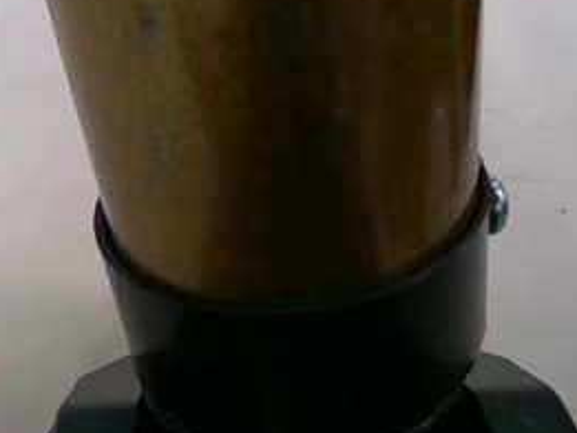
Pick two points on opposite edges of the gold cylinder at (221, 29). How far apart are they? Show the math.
Actual size ≈ 2.7 cm
Endpoints: (56, 29), (476, 29)
Size in the image = 476 - 56 = 420 px
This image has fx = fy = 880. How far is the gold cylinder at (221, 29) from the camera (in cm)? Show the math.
Depth = focal length · actual size / size in the image = 880 · 2.7 / 420 = 5.7 cm
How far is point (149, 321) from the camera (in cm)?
6.5
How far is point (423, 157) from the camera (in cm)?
5.7
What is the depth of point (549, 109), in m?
0.147
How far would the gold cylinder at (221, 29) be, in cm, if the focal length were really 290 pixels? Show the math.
Depth = focal length · actual size / size in the image = 290 · 2.7 / 420 = 1.9 cm
